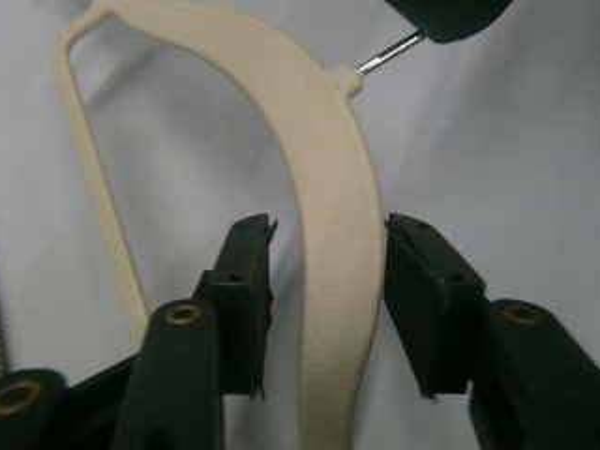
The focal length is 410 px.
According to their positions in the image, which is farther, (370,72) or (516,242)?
(370,72)

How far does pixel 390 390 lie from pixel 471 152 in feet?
0.262

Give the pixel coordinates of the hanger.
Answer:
(330, 179)

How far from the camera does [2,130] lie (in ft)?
0.464

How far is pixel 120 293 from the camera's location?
0.378ft

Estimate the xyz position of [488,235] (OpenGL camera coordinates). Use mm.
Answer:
(57, -3, -124)

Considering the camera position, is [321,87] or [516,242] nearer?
[321,87]

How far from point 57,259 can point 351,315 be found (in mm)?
96

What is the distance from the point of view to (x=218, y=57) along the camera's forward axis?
101 mm

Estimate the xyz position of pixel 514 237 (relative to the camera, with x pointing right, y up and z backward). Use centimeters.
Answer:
(6.4, -0.4, -12.4)

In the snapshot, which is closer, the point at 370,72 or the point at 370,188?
the point at 370,188

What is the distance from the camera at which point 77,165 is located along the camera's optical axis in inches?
5.31

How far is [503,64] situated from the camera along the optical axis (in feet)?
0.490

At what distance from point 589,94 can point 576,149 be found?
0.080ft

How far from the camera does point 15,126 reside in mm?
142

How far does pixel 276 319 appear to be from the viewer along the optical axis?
111mm

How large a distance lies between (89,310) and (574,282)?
0.140 metres

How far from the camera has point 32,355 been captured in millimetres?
111
